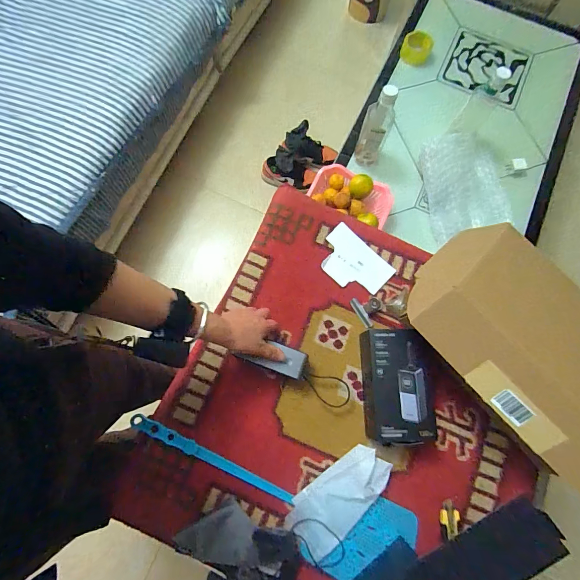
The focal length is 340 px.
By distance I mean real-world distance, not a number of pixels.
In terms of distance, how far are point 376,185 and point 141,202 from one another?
1.068 metres

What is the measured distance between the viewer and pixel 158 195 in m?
1.514

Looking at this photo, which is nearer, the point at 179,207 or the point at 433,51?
the point at 433,51

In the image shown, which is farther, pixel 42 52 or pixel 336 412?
pixel 42 52

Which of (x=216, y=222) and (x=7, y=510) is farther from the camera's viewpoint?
(x=216, y=222)

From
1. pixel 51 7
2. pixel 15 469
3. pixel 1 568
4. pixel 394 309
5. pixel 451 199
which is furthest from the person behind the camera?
pixel 51 7

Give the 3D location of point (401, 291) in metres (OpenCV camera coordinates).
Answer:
(0.224, 0.004, 0.684)

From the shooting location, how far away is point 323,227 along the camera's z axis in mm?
712

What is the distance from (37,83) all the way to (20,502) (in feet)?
4.628

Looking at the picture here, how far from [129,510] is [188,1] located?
1687 mm

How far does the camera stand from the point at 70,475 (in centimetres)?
53.9

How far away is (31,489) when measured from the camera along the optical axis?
502 millimetres

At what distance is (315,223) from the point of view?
71.8 cm

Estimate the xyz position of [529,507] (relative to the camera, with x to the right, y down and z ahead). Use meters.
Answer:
(0.360, 0.327, 0.509)

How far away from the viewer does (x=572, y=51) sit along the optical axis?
1.265 metres

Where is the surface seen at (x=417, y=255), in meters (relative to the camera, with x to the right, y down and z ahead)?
(0.264, -0.072, 0.704)

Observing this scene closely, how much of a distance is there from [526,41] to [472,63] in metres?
0.220

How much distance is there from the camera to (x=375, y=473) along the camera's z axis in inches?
21.91

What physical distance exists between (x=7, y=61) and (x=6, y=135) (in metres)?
0.271

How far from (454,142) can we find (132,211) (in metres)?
1.301

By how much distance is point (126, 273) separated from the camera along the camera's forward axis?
1.348ft

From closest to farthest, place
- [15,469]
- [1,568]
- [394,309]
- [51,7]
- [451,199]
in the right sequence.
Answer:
[1,568]
[15,469]
[394,309]
[451,199]
[51,7]

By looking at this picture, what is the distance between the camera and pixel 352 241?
706 millimetres
